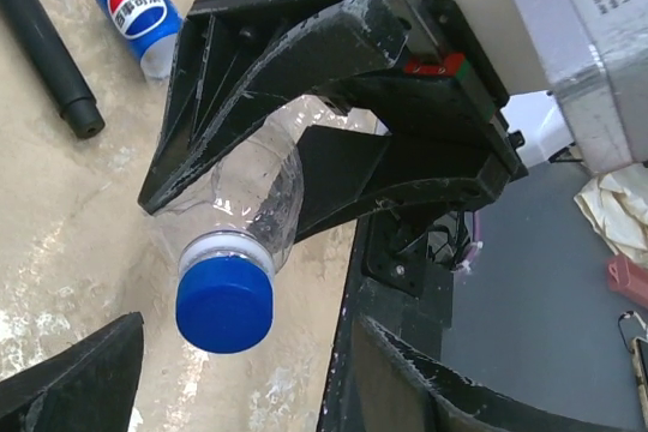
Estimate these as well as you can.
To centre the red-white-blue round logo in the photo, should the red-white-blue round logo be slid right or left, as seen from the camera?

right

As a diptych made by cutting this image in two, which panel omits the blue cap seen at (225,303), right or left?

right

After flipping this image so left swaps with right, is the red-white-blue round logo on the right or left?

right

